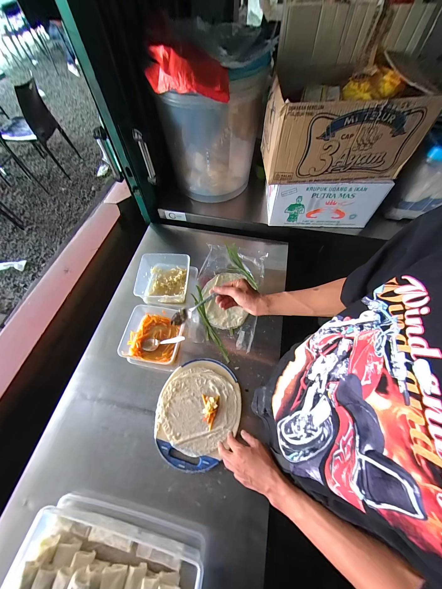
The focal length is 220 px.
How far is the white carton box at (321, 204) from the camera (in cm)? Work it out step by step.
Edge pixels: (265, 193), (388, 193)
Physical size ≈ 45.6 cm
Size in pixels = 388 - 265 = 123 px
Depth = focal length · physical size / size in pixels = 220 · 45.6 / 123 = 81.6 cm
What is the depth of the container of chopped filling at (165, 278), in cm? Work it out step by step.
Edge pixels: (135, 278), (188, 278)
Physical size ≈ 18.6 cm
Size in pixels = 188 - 135 = 53 px
Depth = focal length · physical size / size in pixels = 220 · 18.6 / 53 = 77.2 cm
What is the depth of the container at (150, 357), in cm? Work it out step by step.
Edge pixels: (163, 306), (145, 366)
Physical size ≈ 19.2 cm
Size in pixels = √((163 - 145)² + (366 - 306)²) = 63 px
Depth = focal length · physical size / size in pixels = 220 · 19.2 / 63 = 67.0 cm
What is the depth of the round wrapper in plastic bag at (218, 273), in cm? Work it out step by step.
Edge pixels: (259, 250), (239, 350)
Physical size ≈ 35.5 cm
Size in pixels = √((259 - 239)² + (350 - 250)²) = 102 px
Depth = focal length · physical size / size in pixels = 220 · 35.5 / 102 = 76.6 cm
